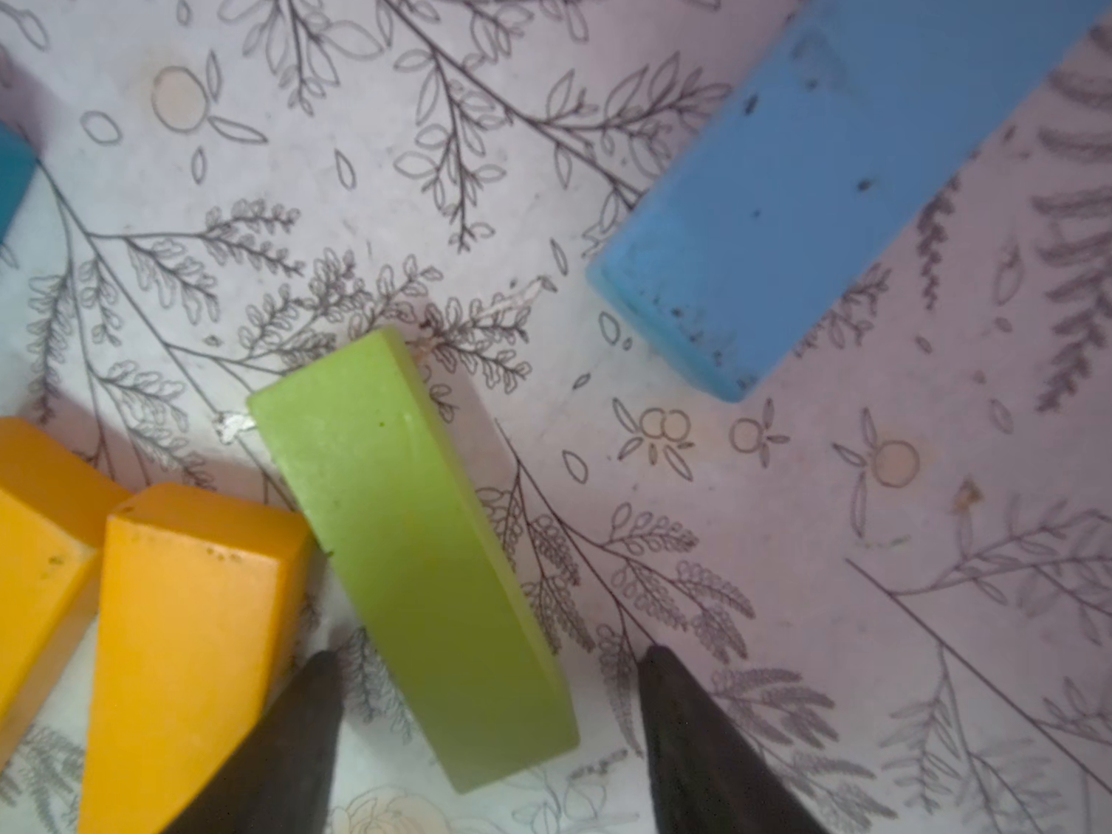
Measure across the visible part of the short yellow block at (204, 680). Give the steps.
Physical size ≈ 2.9 cm
Edges: (95, 656), (270, 695)
Apparent size = √((270 - 95)² + (695 - 656)²) = 179 px
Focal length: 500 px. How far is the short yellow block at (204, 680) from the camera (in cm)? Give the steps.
Distance from the camera = focal length · physical size / apparent size = 500 · 2.9 / 179 = 8.1 cm
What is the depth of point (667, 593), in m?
0.095
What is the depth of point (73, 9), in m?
0.077
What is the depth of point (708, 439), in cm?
8.9
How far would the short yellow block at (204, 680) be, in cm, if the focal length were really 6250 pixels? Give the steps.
Distance from the camera = focal length · physical size / apparent size = 6250 · 2.9 / 179 = 101.3 cm
